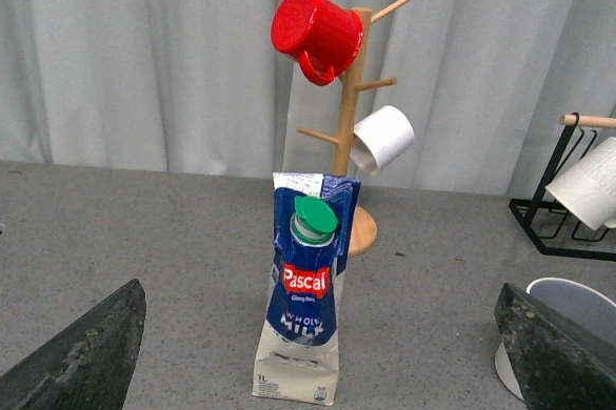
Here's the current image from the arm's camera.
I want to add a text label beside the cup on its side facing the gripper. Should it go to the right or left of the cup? Left
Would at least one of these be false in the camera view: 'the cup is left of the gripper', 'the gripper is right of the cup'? Yes
